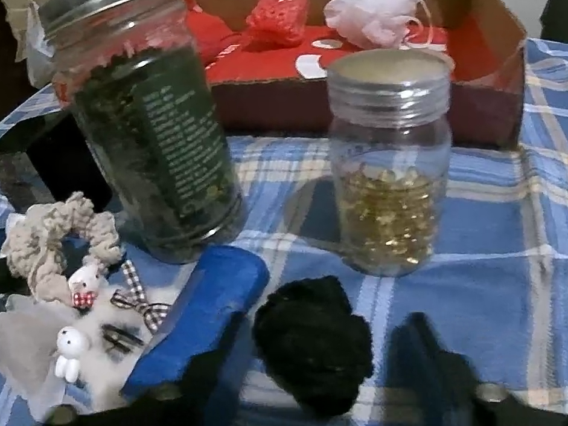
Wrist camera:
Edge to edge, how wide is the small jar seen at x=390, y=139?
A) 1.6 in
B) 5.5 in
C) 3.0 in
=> A
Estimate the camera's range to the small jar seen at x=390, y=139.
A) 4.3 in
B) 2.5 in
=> A
